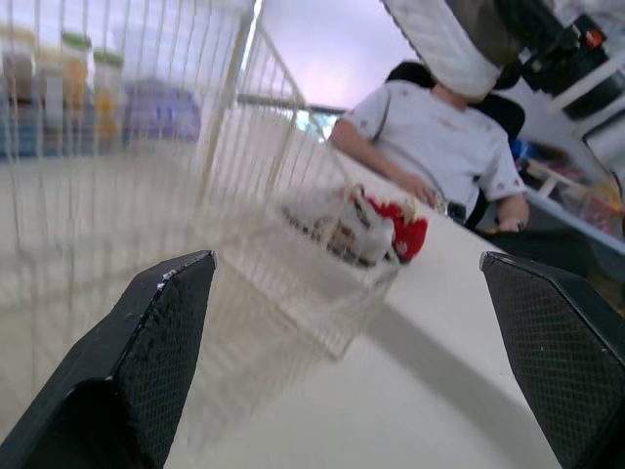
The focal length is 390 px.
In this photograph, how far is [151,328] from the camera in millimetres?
65

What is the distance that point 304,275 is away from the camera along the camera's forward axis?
1.387ft

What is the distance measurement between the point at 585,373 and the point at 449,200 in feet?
3.345

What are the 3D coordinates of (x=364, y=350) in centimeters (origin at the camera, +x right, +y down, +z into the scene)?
(4.8, 11.3, 36.4)

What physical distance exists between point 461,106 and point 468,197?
0.906ft

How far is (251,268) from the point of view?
0.399 metres

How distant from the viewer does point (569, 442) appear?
0.067 m

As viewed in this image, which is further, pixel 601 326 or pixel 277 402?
pixel 277 402

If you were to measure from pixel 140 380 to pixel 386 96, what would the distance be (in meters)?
1.191

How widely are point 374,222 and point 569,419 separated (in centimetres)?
42.0

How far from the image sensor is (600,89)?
0.286 metres

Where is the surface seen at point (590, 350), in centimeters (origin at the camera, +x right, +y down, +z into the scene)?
(4.5, 2.0, 6.3)

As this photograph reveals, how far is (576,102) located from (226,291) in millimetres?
332

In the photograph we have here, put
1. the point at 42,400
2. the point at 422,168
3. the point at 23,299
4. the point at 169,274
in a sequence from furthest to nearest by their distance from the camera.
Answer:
the point at 422,168, the point at 23,299, the point at 169,274, the point at 42,400

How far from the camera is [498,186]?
1.156 metres

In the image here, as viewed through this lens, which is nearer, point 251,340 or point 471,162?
point 251,340

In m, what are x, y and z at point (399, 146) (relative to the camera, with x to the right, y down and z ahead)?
(0.239, -0.235, 1.070)

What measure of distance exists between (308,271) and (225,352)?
0.153 meters

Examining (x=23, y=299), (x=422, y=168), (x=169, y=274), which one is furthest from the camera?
(x=422, y=168)

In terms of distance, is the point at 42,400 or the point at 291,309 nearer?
the point at 42,400

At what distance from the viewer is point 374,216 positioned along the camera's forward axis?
0.489 meters

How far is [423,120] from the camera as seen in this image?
43.04 inches

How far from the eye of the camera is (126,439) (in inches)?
2.37
